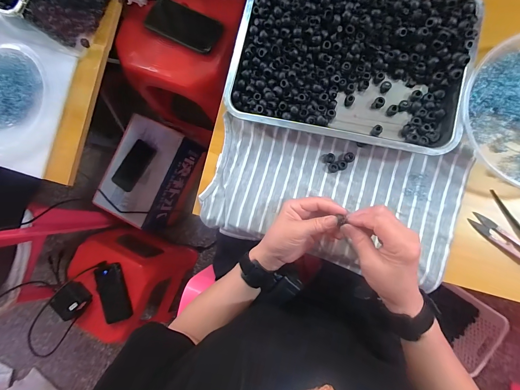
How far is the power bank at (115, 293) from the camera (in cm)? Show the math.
Edge pixels: (104, 262), (121, 321)
Real span: about 17.3 cm
Span in pixels = sqrt((121 - 104)^2 + (321 - 262)^2) = 61 px
Focal length: about 260 px
Distance from the camera = focal length * real span / span in pixels = 260 * 17.3 / 61 = 73.7 cm
